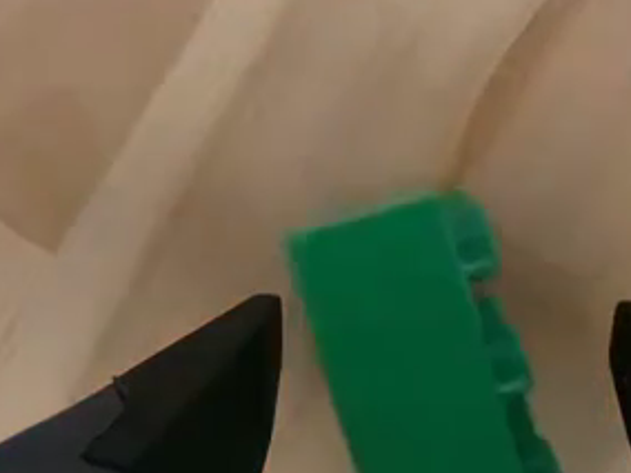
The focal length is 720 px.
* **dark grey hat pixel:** Not in view.
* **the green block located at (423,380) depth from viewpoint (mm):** 107
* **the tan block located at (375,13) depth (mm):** No tan block in view.
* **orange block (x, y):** Not in view.
